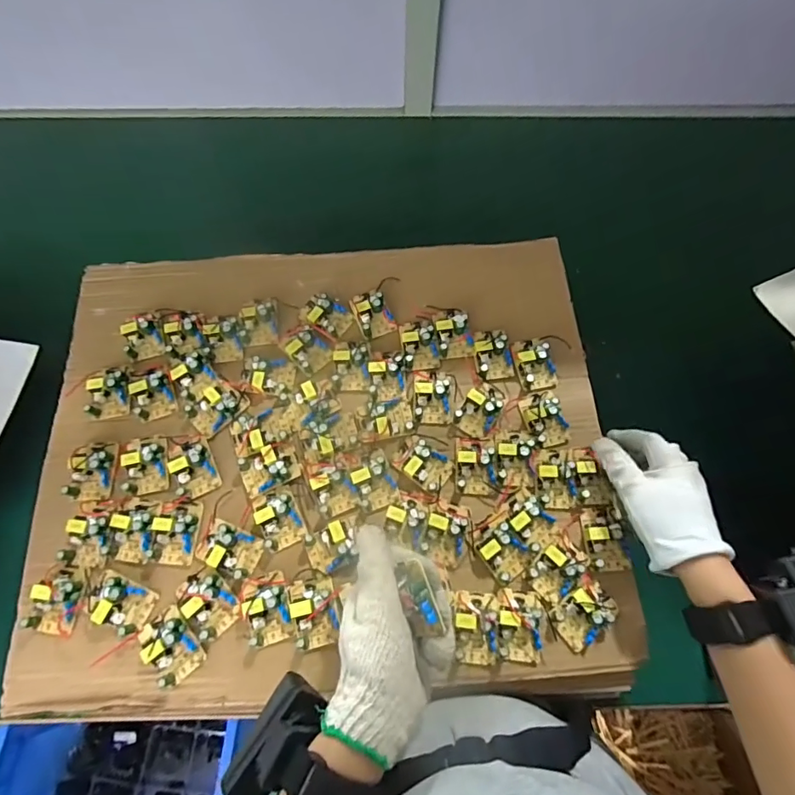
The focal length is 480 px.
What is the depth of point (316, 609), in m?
0.380
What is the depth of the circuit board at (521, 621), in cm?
38.6
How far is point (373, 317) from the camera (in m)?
0.479
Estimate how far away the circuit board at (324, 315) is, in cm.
48.5
